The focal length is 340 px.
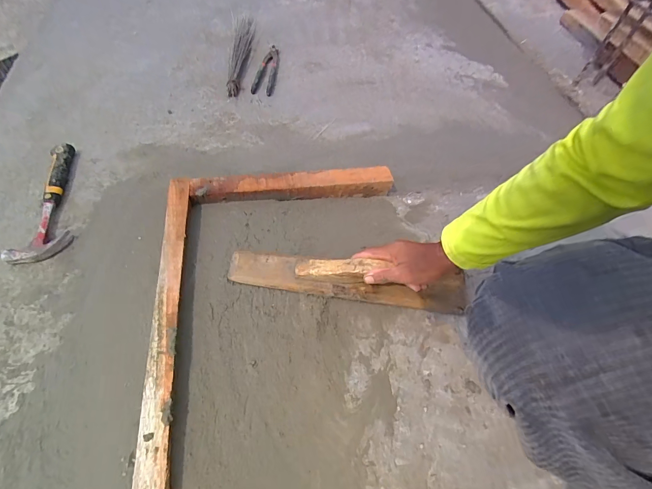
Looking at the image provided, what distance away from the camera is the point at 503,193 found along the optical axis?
42.2cm

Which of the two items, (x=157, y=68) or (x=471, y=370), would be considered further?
(x=157, y=68)

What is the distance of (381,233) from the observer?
65.1 cm

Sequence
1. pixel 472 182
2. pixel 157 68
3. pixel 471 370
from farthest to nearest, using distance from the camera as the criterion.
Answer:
1. pixel 157 68
2. pixel 472 182
3. pixel 471 370

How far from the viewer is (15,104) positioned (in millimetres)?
813

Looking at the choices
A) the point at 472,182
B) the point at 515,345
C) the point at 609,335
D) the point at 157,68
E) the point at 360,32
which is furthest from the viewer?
the point at 360,32

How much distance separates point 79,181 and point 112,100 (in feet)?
0.978

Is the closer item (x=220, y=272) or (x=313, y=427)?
(x=313, y=427)

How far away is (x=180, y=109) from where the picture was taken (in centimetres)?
83.5

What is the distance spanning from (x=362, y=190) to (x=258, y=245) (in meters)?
0.235

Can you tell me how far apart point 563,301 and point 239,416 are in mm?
412

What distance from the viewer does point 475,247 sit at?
45.2cm

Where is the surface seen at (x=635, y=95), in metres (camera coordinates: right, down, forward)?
(0.232, -0.113, 0.267)

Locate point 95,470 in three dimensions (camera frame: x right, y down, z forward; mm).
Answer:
(-307, 299, 435)

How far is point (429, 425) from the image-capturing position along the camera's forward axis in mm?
487

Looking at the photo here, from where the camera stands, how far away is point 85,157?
726 mm

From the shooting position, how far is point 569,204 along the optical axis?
361 millimetres

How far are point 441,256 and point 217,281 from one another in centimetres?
35.7

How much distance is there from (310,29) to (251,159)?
635 mm

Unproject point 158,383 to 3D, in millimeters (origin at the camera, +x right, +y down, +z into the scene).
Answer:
(-224, 185, 438)

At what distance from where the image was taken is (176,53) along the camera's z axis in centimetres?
96.8

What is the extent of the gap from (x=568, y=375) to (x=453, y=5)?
55.01 inches
